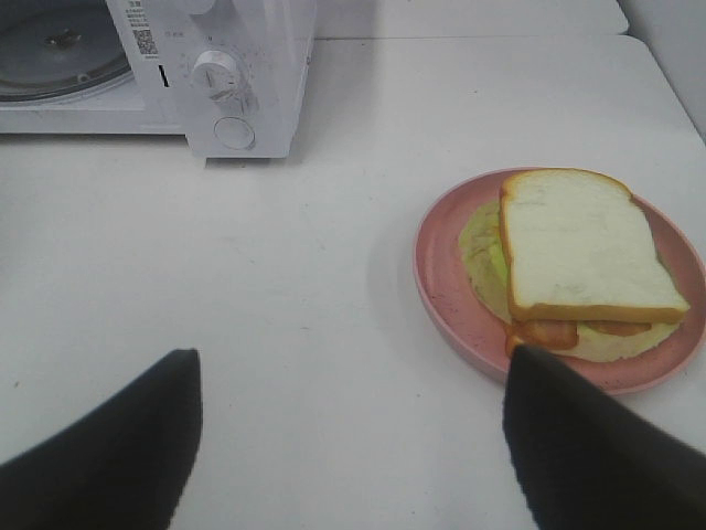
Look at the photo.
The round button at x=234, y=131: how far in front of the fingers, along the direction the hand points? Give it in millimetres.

409 millimetres

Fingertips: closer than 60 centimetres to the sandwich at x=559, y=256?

yes

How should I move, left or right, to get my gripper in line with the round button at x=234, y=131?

left

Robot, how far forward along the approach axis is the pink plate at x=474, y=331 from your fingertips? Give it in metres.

0.252 metres

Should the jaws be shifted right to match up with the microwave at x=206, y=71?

no

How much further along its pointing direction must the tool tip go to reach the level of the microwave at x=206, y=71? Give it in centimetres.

36.0 centimetres

